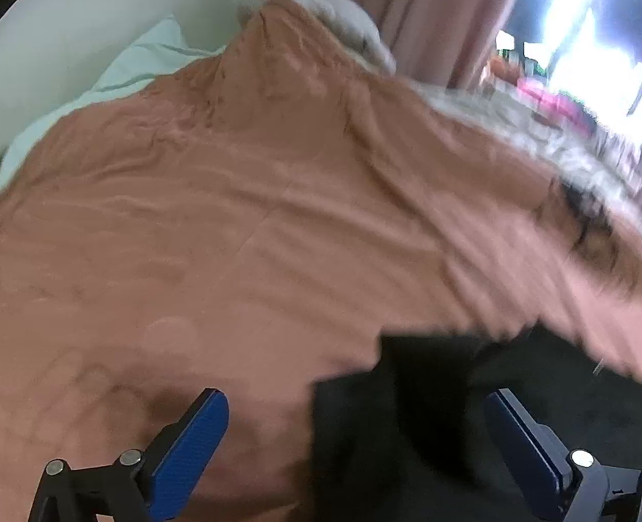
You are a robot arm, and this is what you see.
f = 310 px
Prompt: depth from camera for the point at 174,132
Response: The range from the camera to the point at 174,132 is 43.3 centimeters.

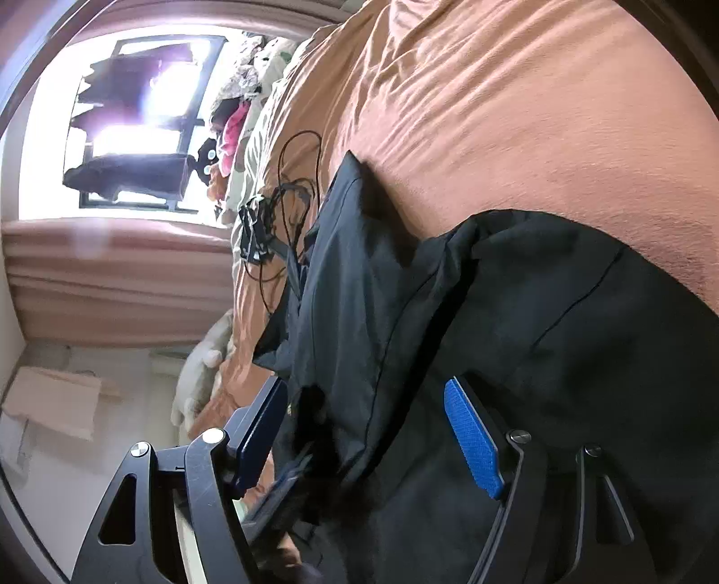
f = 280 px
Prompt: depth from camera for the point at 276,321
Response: The range from the camera to the point at 276,321 is 51.9 centimeters.

